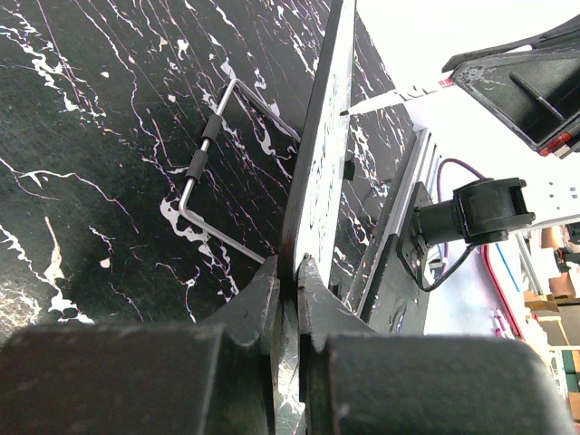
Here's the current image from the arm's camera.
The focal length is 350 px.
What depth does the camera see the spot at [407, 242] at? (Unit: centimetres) 50.9 cm
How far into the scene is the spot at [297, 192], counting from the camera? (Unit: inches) 4.8 in
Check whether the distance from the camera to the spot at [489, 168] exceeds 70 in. No
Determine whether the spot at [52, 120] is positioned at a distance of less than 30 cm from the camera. Yes
